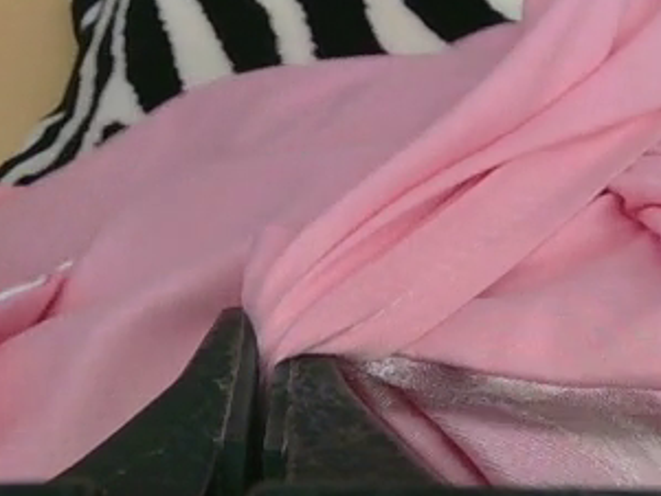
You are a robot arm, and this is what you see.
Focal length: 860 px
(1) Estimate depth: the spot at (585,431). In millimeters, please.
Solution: It's roughly 148 mm from the lens.
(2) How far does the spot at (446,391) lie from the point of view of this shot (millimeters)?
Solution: Maybe 145 mm.
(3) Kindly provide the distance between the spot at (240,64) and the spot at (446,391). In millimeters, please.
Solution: I get 287 mm.
